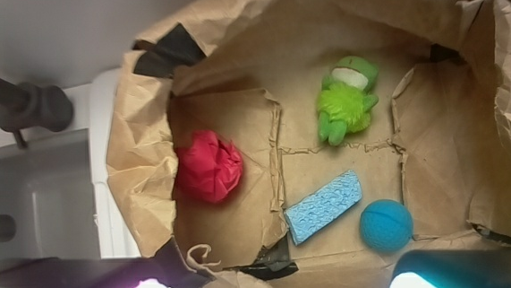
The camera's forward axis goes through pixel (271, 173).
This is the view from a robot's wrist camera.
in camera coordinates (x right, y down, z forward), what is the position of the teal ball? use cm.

(8.6, 3.9, 22.0)

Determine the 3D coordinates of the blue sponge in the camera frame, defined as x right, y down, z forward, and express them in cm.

(4.2, 2.7, 23.5)

